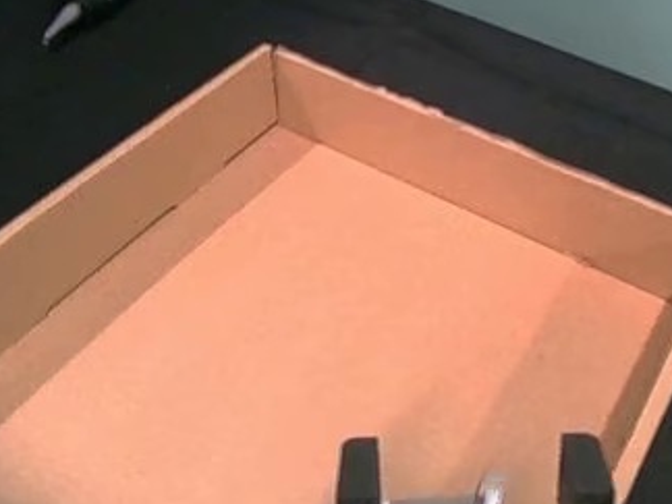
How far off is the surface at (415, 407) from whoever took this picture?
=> That's 10.5 inches.
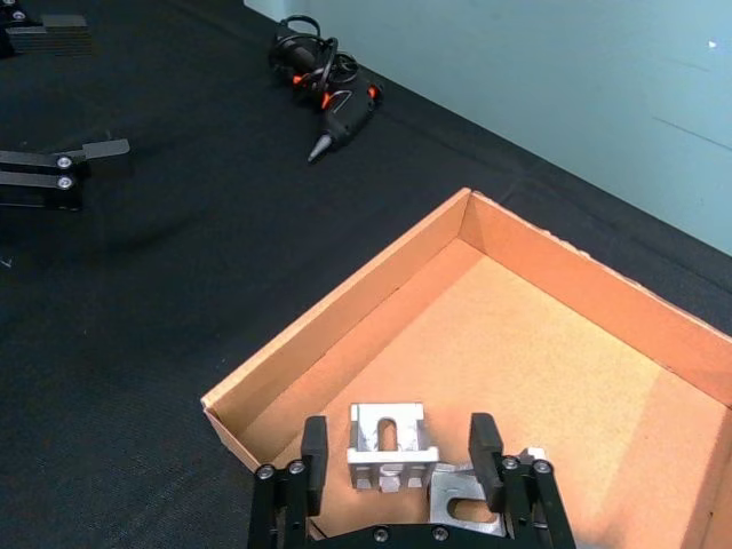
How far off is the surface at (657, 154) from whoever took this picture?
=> That's 22.4 inches.
